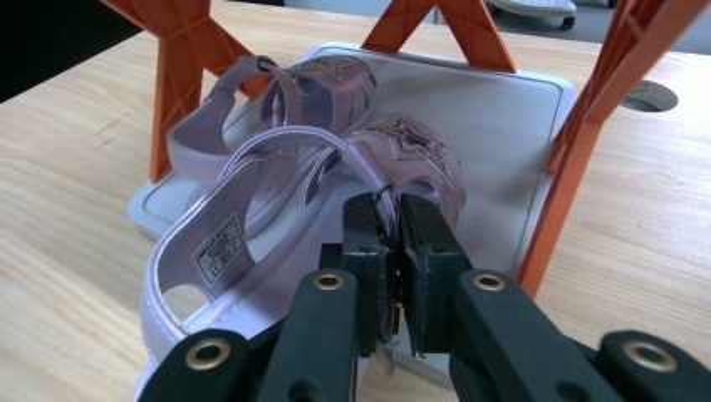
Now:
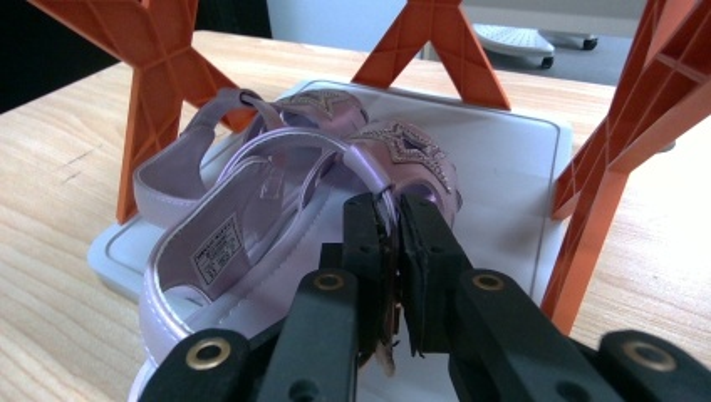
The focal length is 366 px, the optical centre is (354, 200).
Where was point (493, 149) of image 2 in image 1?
[496, 111]
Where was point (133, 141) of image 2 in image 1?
[161, 107]
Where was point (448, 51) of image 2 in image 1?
[455, 14]
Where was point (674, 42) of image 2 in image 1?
[637, 2]
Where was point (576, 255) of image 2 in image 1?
[554, 198]
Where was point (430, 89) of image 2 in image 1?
[437, 53]
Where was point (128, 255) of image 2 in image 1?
[163, 209]
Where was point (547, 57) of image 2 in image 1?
[568, 17]
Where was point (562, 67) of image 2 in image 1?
[583, 28]
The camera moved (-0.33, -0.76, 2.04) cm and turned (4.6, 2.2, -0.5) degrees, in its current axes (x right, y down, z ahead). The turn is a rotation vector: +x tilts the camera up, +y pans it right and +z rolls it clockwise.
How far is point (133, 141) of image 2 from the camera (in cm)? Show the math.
Match in image 1: (161, 107)
Lens distortion: small
With the camera's turn undone = (161, 107) rotated by (-4.6, -2.2, 0.5) degrees = (147, 134)
Shift in x = 147 - 133 = 14 px
Pixels from centre = 147 - 354 = -207 px
Depth = (focal length * move right - pixels from centre * move ahead) / shift = (366 * (-0.33) - (-207) * 2.04) / 14 = (-120.78 - (-422.28)) / 14 = 301.5 / 14 = 21.5 cm
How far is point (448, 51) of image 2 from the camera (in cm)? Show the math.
Match in image 1: (455, 14)
Lens distortion: small
With the camera's turn undone = (455, 14) rotated by (-4.6, -2.2, 0.5) degrees = (438, 52)
Shift in x = 438 - 448 = -10 px
Pixels from centre = 438 - 354 = 84 px
Depth = (focal length * move right - pixels from centre * move ahead) / shift = (366 * (-0.33) - 84 * 2.04) / (-10) = (-120.78 - 171.36) / (-10) = -292.14 / (-10) = 29.2 cm
